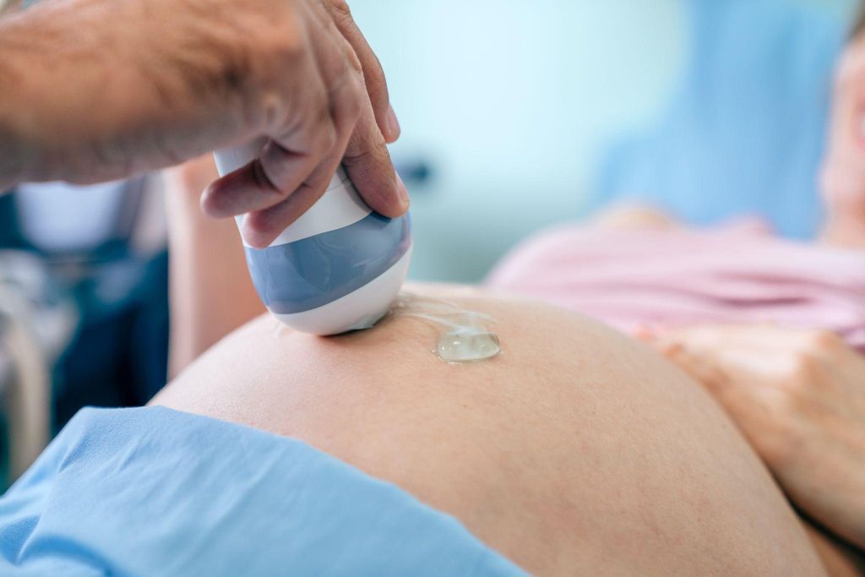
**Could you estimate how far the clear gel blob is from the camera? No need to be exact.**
approx. 42cm

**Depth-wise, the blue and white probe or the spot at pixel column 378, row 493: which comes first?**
the spot at pixel column 378, row 493

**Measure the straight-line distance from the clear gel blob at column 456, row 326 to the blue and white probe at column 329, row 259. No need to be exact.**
approx. 7cm

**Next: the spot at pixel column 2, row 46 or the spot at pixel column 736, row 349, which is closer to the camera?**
the spot at pixel column 2, row 46

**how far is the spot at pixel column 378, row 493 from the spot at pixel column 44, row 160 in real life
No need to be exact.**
approx. 15cm

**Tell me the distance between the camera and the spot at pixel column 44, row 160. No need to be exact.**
approx. 31cm

